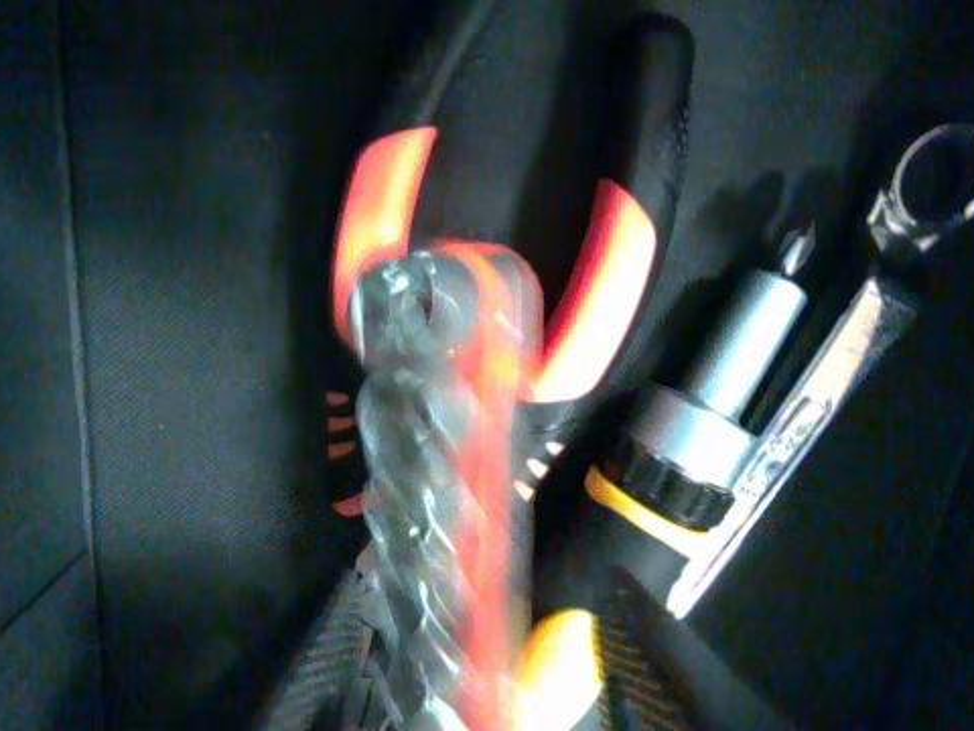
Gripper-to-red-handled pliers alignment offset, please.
27 millimetres right / 55 millimetres up
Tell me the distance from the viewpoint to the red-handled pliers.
105 millimetres
